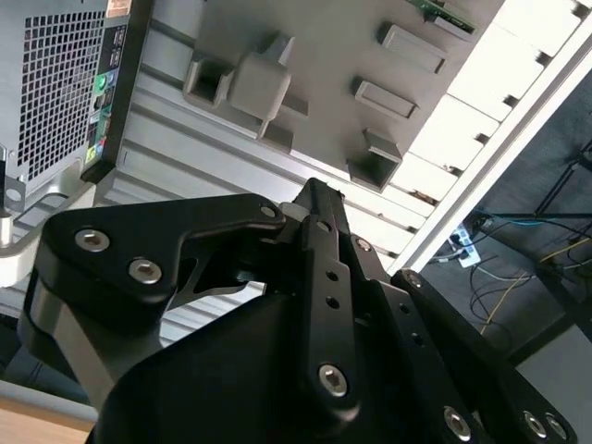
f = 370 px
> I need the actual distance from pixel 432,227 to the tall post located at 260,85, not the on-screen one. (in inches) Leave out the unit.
11.2
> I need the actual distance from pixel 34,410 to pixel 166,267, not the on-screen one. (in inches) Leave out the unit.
42.0
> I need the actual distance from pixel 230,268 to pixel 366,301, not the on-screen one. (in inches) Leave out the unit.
1.6
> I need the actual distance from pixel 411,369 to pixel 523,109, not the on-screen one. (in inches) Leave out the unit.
13.7
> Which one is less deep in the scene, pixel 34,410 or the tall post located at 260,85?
tall post located at 260,85
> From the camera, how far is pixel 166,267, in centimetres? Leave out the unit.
7.8
